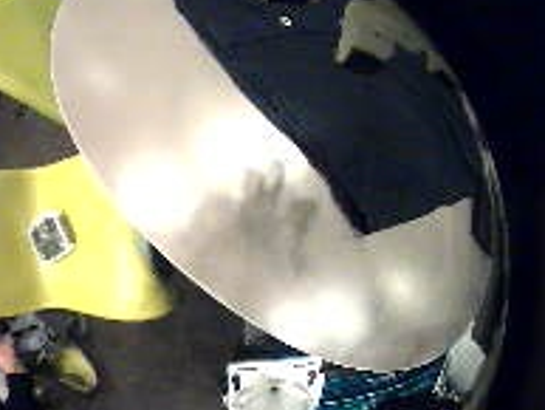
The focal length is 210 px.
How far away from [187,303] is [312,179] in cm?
94.5

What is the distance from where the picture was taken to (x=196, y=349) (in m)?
0.903

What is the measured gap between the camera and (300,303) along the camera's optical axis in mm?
202

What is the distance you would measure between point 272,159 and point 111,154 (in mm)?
156

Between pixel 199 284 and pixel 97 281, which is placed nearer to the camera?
pixel 199 284

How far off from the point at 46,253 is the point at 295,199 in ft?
2.277

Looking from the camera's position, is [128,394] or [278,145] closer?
[278,145]

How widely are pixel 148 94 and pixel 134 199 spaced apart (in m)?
0.111

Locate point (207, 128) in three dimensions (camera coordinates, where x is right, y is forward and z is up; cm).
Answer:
(-5.2, 19.7, 7.1)

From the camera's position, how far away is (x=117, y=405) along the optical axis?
28.90 inches

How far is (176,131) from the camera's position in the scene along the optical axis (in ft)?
0.628

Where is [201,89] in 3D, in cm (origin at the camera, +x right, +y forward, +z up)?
(-5.3, 20.0, 11.4)

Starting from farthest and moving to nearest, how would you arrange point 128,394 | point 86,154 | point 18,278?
point 128,394 → point 18,278 → point 86,154

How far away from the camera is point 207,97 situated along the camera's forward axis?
200 mm

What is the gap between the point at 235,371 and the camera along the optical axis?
0.233 meters

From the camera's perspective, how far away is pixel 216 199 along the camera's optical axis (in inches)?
7.60

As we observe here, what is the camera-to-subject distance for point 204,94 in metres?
0.199

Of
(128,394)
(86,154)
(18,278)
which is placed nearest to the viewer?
(86,154)

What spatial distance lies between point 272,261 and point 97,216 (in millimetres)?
507

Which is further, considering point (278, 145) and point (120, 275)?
point (120, 275)

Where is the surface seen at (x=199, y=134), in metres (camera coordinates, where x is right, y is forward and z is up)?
(-0.060, 0.195, 0.067)

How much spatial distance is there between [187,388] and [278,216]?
126.6cm

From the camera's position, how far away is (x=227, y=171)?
19.7 centimetres
